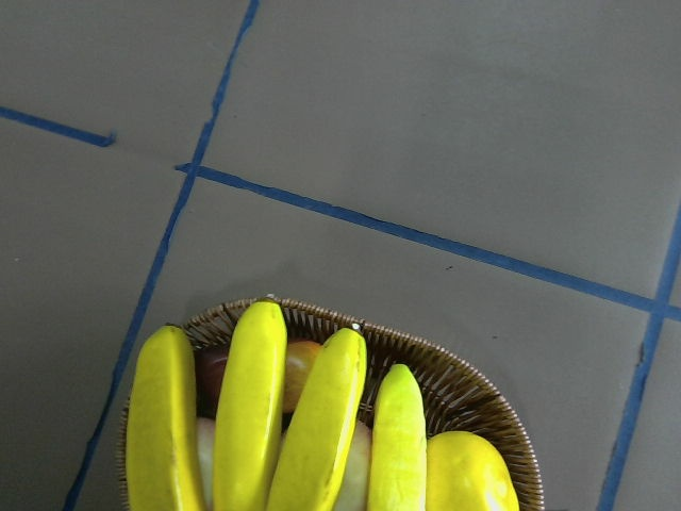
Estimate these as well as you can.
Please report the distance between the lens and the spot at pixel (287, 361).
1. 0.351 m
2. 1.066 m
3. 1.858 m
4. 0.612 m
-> 1.
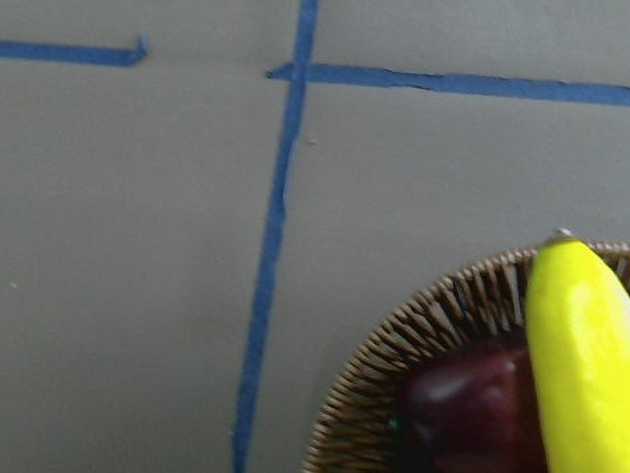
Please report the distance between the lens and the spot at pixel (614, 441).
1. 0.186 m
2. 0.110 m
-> 1.
